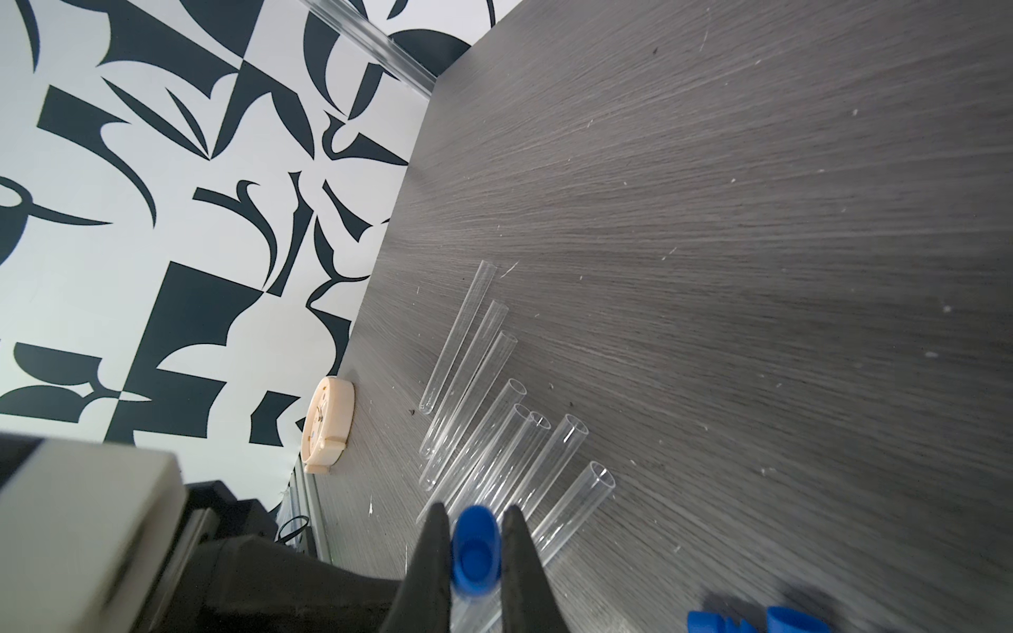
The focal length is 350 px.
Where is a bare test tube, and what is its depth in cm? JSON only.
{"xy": [487, 269], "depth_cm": 34.9}
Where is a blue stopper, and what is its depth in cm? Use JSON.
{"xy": [476, 548], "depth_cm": 8.0}
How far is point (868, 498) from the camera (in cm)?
11.4
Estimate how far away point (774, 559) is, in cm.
12.8
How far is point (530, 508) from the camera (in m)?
0.225
